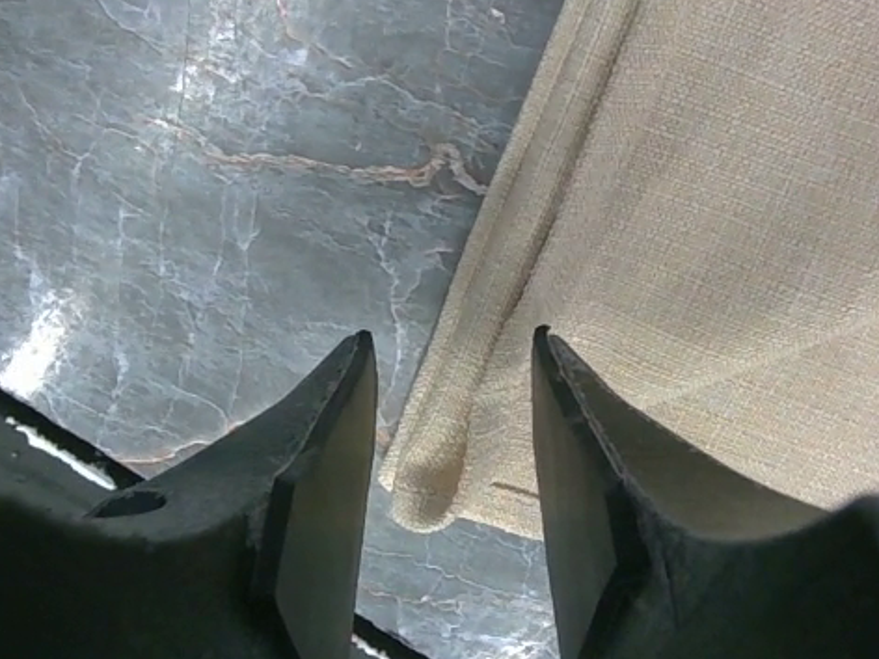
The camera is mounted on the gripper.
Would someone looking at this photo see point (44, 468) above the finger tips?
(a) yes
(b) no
(b) no
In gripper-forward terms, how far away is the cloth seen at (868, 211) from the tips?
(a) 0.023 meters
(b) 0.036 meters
(a) 0.023 meters
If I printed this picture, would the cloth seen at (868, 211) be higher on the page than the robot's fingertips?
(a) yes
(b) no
(a) yes
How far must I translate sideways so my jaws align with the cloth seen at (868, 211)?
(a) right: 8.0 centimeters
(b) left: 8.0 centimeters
(a) right: 8.0 centimeters
